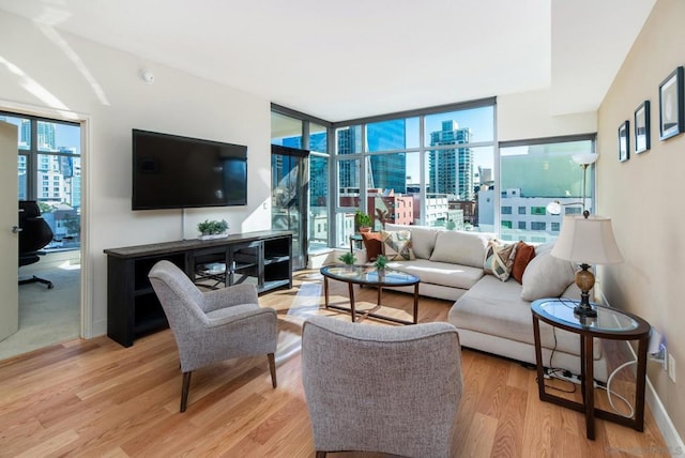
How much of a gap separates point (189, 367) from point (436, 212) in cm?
448

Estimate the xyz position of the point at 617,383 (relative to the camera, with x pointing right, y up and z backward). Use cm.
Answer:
(186, -105, -226)

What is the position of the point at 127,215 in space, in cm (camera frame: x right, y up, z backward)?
(-216, 13, -336)

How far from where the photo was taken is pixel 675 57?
1685mm

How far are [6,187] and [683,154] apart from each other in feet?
15.7

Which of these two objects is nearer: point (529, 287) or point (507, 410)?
point (507, 410)

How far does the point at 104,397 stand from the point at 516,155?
530 cm

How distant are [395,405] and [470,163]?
459 cm

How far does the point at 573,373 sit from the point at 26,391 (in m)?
3.74

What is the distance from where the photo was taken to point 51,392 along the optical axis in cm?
222

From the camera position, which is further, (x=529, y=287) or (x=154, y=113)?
(x=154, y=113)

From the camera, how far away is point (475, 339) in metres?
2.69

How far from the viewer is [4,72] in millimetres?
2549

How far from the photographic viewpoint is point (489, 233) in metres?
4.69

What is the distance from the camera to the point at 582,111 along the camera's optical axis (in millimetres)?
4348

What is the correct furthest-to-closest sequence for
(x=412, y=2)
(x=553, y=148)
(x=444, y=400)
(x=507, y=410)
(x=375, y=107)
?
(x=375, y=107) > (x=553, y=148) > (x=412, y=2) > (x=507, y=410) > (x=444, y=400)

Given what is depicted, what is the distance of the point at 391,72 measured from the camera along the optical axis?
389cm

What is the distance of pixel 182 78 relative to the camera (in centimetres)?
377

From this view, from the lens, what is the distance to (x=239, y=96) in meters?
4.43

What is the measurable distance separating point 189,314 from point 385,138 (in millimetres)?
4833

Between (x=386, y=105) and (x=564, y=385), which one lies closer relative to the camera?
(x=564, y=385)

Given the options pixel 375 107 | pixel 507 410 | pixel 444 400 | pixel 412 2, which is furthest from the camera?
pixel 375 107

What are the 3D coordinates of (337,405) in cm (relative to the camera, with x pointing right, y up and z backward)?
(-2, -72, -136)
